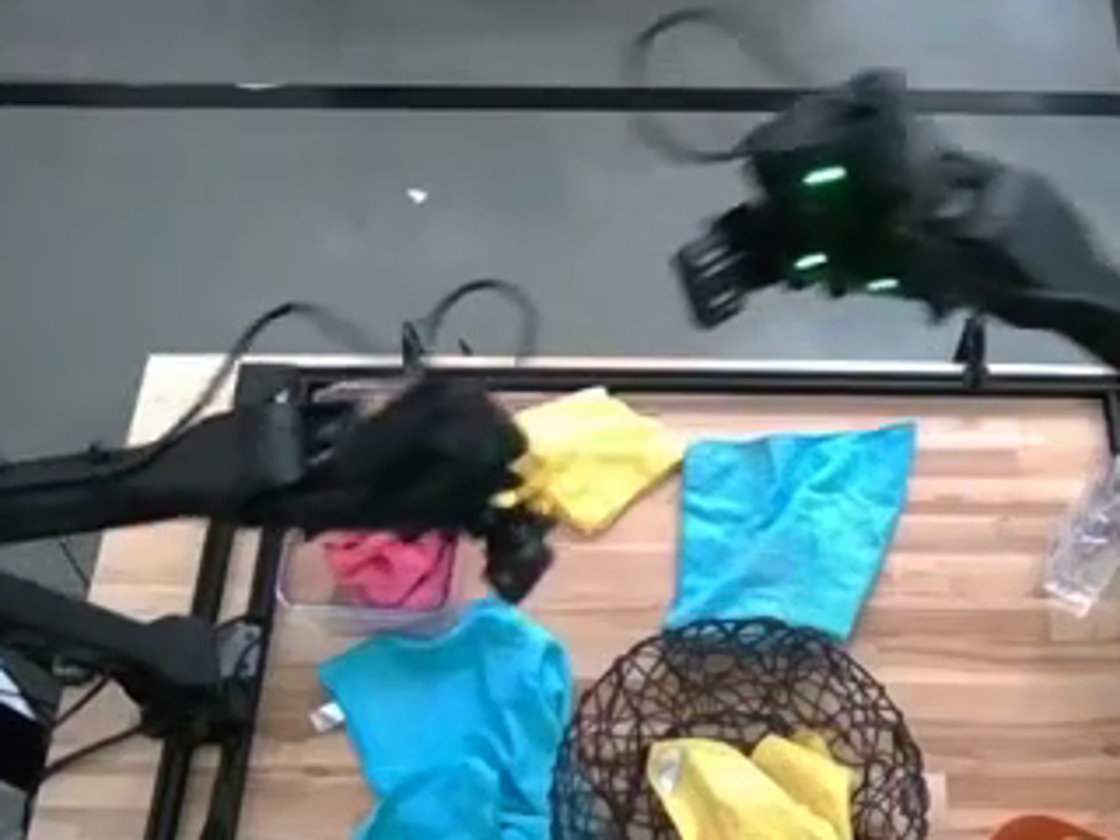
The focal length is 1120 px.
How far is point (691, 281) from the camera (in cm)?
71.3
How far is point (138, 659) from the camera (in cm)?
87.0
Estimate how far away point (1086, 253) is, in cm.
63.6
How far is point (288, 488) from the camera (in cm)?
68.0
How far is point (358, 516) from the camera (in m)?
0.73
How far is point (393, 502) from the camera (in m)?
0.75
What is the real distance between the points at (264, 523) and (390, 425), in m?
0.10
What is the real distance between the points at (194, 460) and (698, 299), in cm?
32.8
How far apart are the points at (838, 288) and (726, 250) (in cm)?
7.6
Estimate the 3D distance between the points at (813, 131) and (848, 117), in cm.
2.0
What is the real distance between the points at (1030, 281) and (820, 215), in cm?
14.5
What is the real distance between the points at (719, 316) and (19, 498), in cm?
43.9
